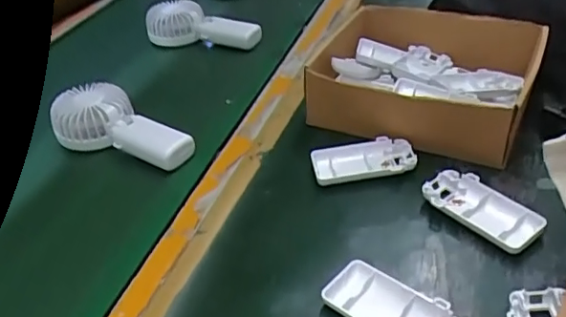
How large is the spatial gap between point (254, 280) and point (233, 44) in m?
0.456

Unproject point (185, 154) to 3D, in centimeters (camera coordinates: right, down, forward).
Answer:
(-10.1, -0.4, 54.9)

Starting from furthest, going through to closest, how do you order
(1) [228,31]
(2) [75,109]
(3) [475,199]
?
(1) [228,31] > (2) [75,109] > (3) [475,199]

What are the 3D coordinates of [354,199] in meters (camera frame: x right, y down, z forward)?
(0.064, 0.036, 0.478)

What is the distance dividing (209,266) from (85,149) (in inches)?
10.11

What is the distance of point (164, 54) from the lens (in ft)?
2.895

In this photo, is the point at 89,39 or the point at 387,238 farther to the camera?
the point at 89,39

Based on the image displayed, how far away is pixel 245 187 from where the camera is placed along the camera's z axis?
0.502m

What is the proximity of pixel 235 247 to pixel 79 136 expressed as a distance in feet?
0.849

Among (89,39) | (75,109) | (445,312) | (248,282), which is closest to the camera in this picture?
(445,312)

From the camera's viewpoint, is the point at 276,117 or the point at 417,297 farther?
the point at 276,117

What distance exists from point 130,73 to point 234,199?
0.691 m

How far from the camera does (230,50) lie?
0.803 meters

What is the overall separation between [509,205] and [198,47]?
1.788ft

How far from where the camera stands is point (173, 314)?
1.259 feet

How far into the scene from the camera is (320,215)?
460mm

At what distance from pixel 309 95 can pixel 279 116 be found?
0.057 m

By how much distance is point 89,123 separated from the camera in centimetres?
58.6

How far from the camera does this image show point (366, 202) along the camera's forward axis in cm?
47.5

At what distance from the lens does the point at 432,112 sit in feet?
1.611

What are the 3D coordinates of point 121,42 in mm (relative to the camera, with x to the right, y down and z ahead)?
(-315, -227, 1042)

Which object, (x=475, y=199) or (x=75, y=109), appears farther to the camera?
(x=75, y=109)

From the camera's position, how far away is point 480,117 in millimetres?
471
